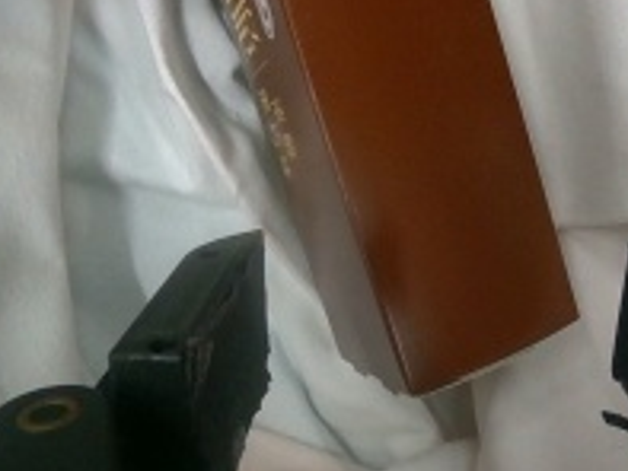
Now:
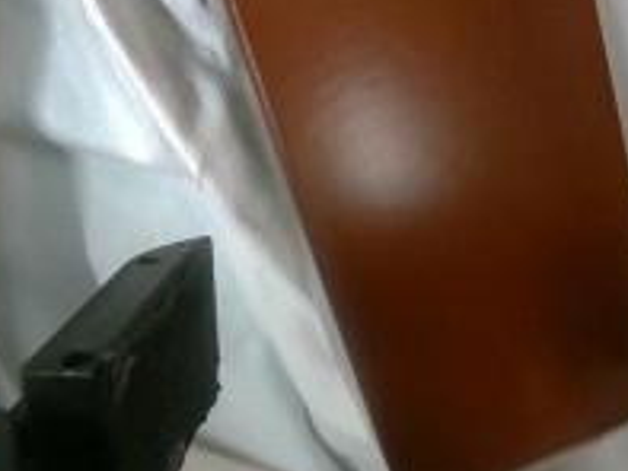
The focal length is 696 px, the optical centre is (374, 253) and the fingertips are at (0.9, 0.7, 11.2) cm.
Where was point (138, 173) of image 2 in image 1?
[177, 203]
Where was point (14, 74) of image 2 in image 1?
[86, 132]
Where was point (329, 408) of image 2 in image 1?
[329, 386]
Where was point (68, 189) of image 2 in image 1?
[120, 218]
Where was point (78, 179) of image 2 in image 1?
[128, 211]
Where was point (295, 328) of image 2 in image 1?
[301, 320]
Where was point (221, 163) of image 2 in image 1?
[252, 187]
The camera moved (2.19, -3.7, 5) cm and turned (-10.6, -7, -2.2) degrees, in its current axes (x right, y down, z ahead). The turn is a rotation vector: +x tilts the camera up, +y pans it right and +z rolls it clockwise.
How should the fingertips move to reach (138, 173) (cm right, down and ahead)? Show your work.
Same point in image 1: (177, 203)
Lens distortion: small
With the camera's turn undone = (177, 203) rotated by (10.6, 7, 2.2) degrees = (266, 67)
Shift in x = 266 - 138 = 128 px
Pixels from centre = 266 - 374 = -108 px
Depth = (focal length × move right - pixels from centre × move ahead) / shift = (696 × 2.19 - (-108) × 5) / 128 = (1524.24 - (-540)) / 128 = 2064.24 / 128 = 16.1 cm
Right of the camera = (x - centre x) × depth / focal length = (138 - 374) × 16.1 / 696 = -5.5 cm
Down from the camera = (y - centre y) × depth / focal length = (173 - 253) × 16.1 / 696 = -1.9 cm
Offset = (right, down, depth) - fingertips = (-5.5, -1.9, 16.1) - (0.9, 0.7, 11.2) = (-6.4, -2.6, 4.9) cm
Between the fingers? no
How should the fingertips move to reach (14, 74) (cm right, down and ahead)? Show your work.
Same point in image 1: (86, 132)
Lens distortion: small
With the camera's turn undone = (86, 132) rotated by (10.6, 7, 2.2) degrees = (177, -8)
Shift in x = 177 - 14 = 163 px
Pixels from centre = 177 - 374 = -197 px
Depth = (focal length × move right - pixels from centre × move ahead) / shift = (696 × 2.19 - (-197) × 5) / 163 = (1524.24 - (-985)) / 163 = 2509.24 / 163 = 15.4 cm
Right of the camera = (x - centre x) × depth / focal length = (14 - 374) × 15.4 / 696 = -8.0 cm
Down from the camera = (y - centre y) × depth / focal length = (74 - 253) × 15.4 / 696 = -4.0 cm
Offset = (right, down, depth) - fingertips = (-8.0, -4.0, 15.4) - (0.9, 0.7, 11.2) = (-8.9, -4.7, 4.2) cm
Between the fingers? no
